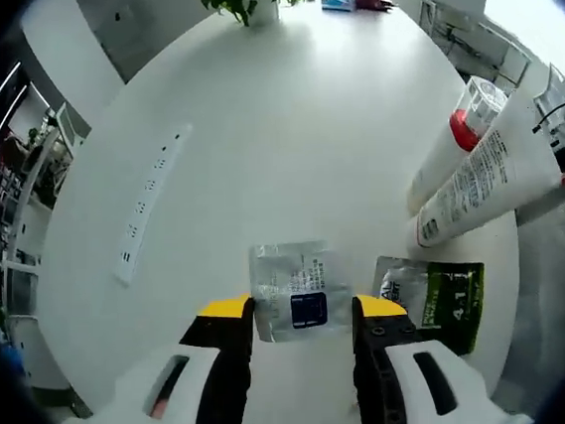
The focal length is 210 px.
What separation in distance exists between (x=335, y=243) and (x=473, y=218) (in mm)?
145

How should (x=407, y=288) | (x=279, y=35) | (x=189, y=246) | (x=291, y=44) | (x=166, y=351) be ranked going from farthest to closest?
(x=279, y=35), (x=291, y=44), (x=189, y=246), (x=407, y=288), (x=166, y=351)

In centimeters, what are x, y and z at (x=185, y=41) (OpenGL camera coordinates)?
(-45.8, 76.2, -63.7)

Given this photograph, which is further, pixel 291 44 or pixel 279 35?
pixel 279 35

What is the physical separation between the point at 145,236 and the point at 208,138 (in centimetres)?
18.5

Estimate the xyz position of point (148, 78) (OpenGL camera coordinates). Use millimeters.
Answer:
(-490, 465, -524)

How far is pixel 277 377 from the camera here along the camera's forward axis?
17.4 centimetres

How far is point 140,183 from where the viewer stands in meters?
0.310

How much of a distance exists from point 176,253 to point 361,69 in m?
0.462

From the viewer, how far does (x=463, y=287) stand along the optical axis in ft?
0.536

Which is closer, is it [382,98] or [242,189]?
[242,189]

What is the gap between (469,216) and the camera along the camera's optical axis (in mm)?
95

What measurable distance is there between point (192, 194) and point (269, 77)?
27.2 cm

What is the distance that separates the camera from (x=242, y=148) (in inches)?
11.46

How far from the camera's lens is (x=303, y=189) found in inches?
9.82

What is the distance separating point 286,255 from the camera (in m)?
0.125

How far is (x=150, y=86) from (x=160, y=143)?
353 millimetres

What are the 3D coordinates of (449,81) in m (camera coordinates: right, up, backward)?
(0.376, 0.293, -0.292)

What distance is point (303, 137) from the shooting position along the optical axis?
11.02 inches

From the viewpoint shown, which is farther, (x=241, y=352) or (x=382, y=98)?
(x=382, y=98)

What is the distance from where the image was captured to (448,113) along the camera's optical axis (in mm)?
258

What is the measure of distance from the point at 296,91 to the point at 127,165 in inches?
14.38

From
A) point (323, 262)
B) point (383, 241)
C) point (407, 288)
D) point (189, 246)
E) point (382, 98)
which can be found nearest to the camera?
point (323, 262)
